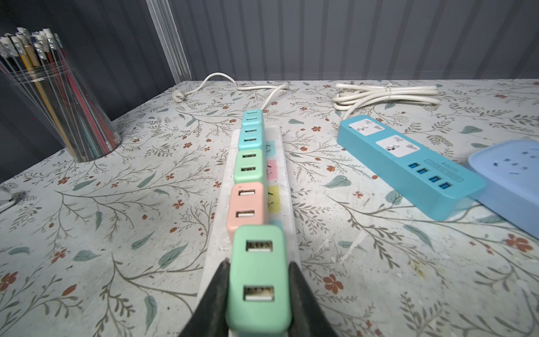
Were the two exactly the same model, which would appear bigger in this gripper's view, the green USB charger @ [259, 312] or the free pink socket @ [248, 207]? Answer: The green USB charger
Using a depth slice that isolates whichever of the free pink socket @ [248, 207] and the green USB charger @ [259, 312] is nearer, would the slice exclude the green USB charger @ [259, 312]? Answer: No
